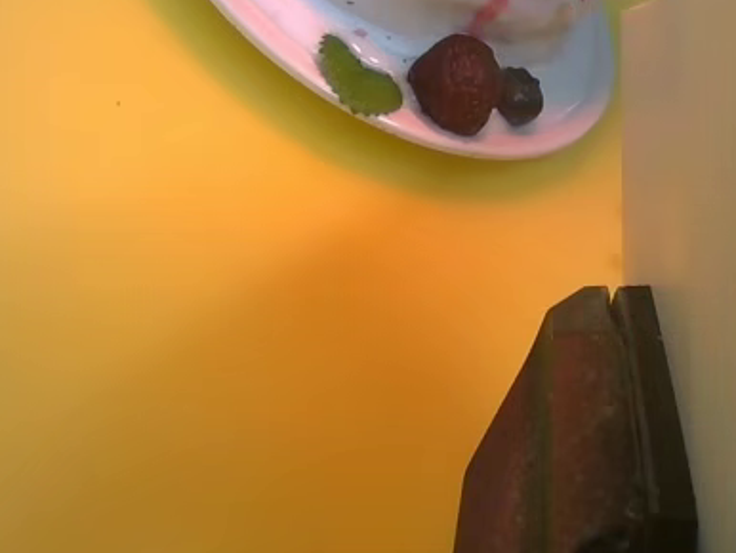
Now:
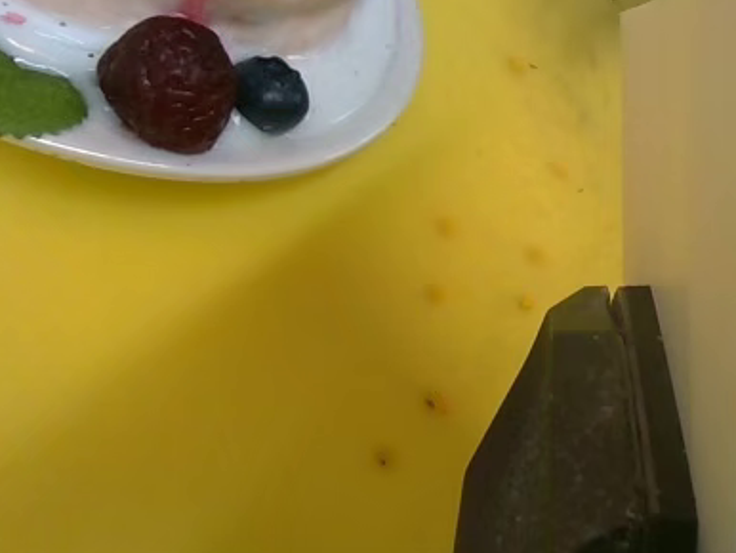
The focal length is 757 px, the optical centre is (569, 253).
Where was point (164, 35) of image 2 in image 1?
[463, 47]
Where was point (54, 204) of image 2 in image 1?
[372, 165]
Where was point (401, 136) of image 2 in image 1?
[594, 137]
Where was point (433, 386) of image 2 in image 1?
hidden
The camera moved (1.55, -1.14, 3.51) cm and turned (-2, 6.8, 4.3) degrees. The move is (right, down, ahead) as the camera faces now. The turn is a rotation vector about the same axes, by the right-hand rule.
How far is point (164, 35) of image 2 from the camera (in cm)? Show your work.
In image 1: (463, 47)
Lens distortion: small
With the camera's turn undone = (463, 47) rotated by (2, -6.8, -4.3) degrees = (351, 25)
Shift in x = 351 - 164 = 187 px
Pixels from centre = 351 - 569 = -218 px
Depth = (focal length * move right - pixels from centre * move ahead) / shift = (757 * 1.55 - (-218) * 3.51) / 187 = (1173.35 - (-765.18)) / 187 = 1938.53 / 187 = 10.4 cm
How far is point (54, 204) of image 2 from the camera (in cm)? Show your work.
In image 1: (372, 165)
Lens distortion: too large to triangulate
Estimated depth ~ 10.4 cm
